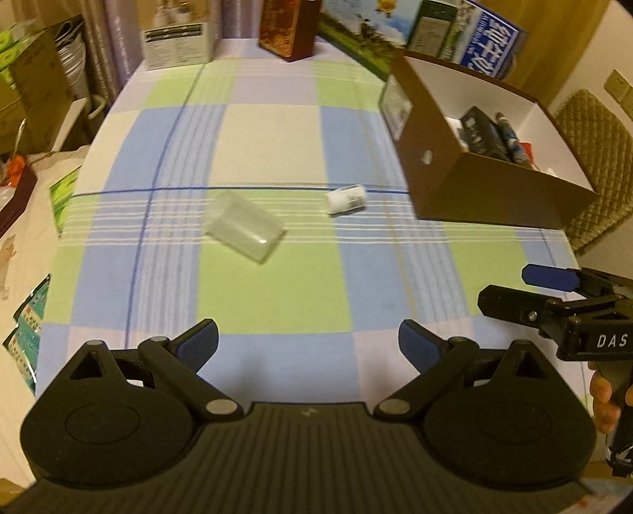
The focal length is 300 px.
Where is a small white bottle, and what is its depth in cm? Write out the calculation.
Pixel: (346, 198)
Opposite edges: (343, 187), (349, 212)
Span in the image = √((349 − 343)² + (212 − 187)²) = 26 px
Physical span ≈ 2.9 cm
Distance = focal length × physical span ÷ span in the image = 300 × 2.9 ÷ 26 = 33.5 cm
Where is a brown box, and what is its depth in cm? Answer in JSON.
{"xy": [491, 197], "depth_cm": 31.3}
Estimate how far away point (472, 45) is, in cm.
45.5
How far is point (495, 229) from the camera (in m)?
0.37
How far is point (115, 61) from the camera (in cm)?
102.4
